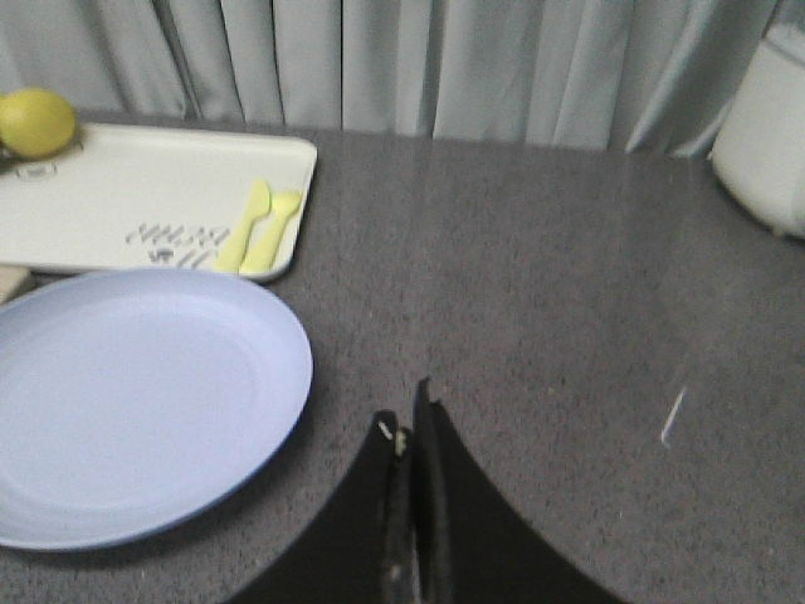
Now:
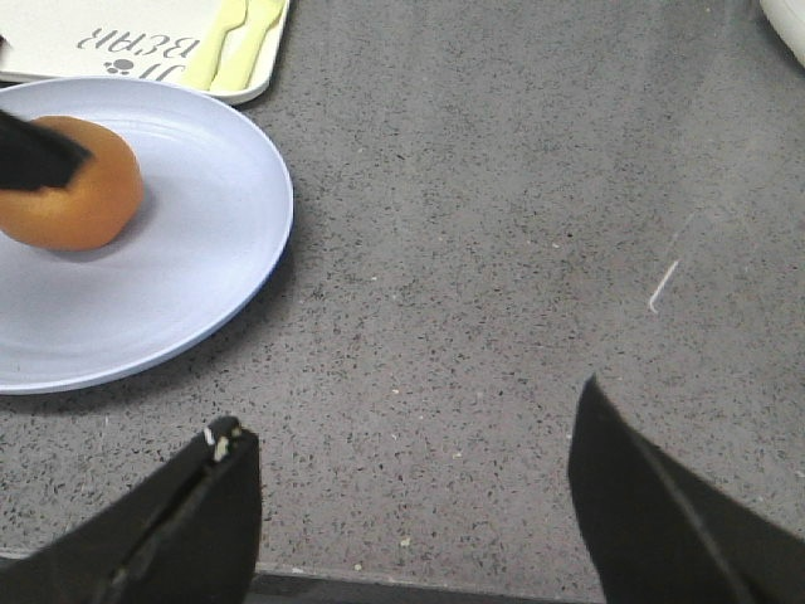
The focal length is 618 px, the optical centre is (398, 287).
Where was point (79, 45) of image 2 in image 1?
[127, 240]
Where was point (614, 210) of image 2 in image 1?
[602, 357]
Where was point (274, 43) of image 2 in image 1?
[295, 229]
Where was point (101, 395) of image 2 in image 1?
[137, 551]
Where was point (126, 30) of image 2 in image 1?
[167, 225]
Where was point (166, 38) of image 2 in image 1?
[202, 229]
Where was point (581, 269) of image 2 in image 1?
[577, 412]
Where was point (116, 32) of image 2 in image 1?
[158, 227]
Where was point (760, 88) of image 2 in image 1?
[724, 243]
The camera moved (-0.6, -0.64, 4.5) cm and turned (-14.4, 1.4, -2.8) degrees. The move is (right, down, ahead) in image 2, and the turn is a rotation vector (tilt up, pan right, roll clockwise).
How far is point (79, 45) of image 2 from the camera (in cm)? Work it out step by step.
Same point in image 1: (127, 240)
Lens distortion: small
Without the rotation = (127, 240) rotated by (14.4, -1.4, 2.8) degrees = (100, 61)
Shift in x = 100 - 79 = 21 px
Pixels from centre = 100 - 398 = -298 px
Depth = (focal length × move right - pixels from centre × move ahead) / shift = (618 × (-0.6) - (-298) × 4.5) / 21 = (-370.8 - (-1341)) / 21 = 970.2 / 21 = 46.2 cm
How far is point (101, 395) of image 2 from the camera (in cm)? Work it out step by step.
Same point in image 1: (137, 551)
Lens distortion: small
Without the rotation = (137, 551) rotated by (14.4, -1.4, 2.8) degrees = (129, 371)
Shift in x = 129 - 101 = 28 px
Pixels from centre = 129 - 398 = -269 px
Depth = (focal length × move right - pixels from centre × move ahead) / shift = (618 × (-0.6) - (-269) × 4.5) / 28 = (-370.8 - (-1210.5)) / 28 = 839.7 / 28 = 30.0 cm
